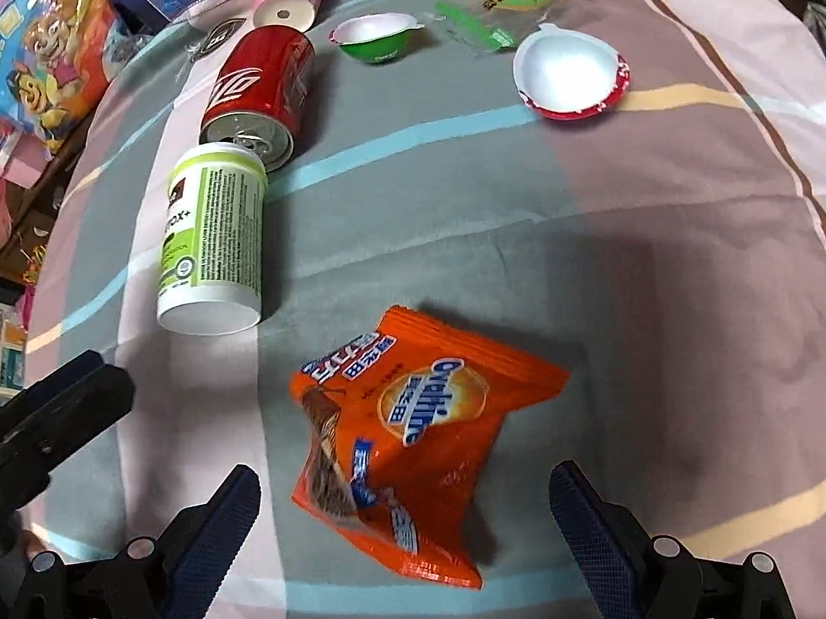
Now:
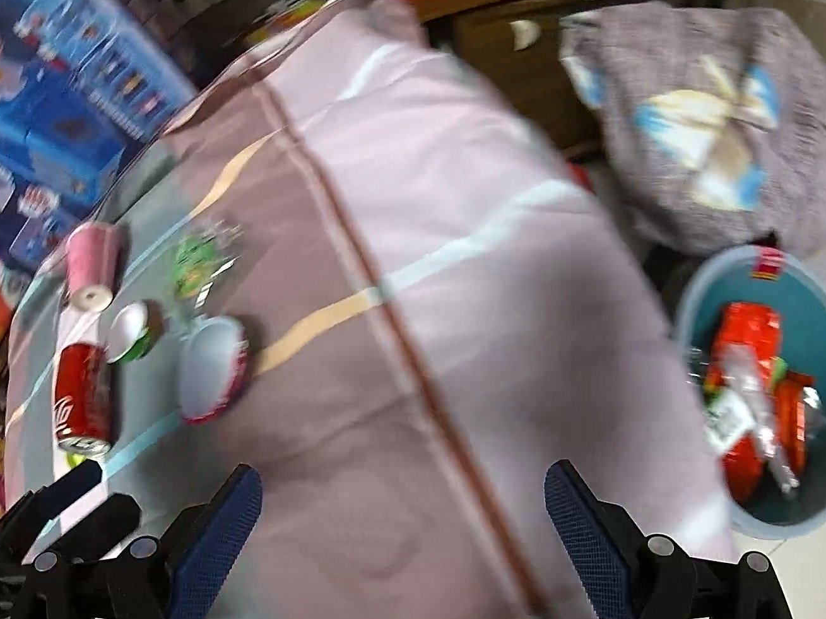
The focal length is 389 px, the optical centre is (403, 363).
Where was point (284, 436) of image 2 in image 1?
[675, 179]
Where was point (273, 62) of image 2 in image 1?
out of view
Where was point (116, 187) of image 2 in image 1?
out of view
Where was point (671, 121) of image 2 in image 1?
out of view
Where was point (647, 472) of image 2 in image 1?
out of view
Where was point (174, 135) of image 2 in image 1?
out of view
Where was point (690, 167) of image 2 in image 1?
out of view
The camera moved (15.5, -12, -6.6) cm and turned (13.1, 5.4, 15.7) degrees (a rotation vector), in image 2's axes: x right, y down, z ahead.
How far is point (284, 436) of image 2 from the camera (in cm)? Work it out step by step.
Match in image 1: (675, 179)
Lens distortion: too large to triangulate
Estimated depth ≈ 22.0 cm
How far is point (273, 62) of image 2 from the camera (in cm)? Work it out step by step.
Match in image 1: out of view, so can't triangulate
Estimated depth ≈ 32.0 cm
